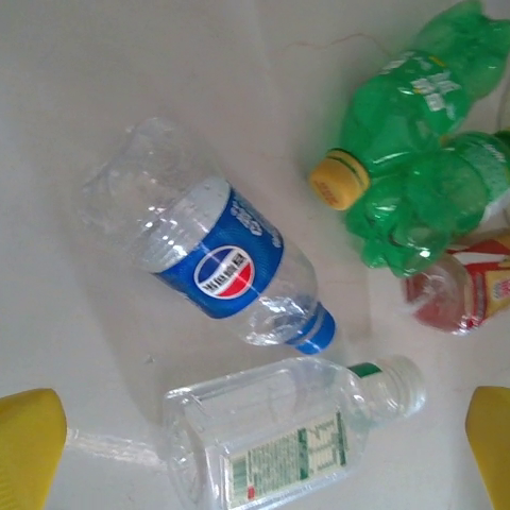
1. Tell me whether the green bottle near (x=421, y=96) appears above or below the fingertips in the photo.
Above.
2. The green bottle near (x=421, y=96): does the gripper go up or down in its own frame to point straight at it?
Up.
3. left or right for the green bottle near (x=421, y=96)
Right.
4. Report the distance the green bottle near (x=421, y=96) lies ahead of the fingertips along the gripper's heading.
About 176 mm.
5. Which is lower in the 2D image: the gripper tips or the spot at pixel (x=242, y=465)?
The spot at pixel (x=242, y=465).
